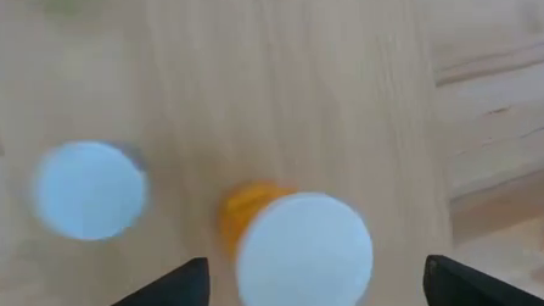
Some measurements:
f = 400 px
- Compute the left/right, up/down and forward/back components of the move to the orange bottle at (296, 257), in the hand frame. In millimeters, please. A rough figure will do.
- left 6 millimeters / up 0 millimeters / forward 10 millimeters
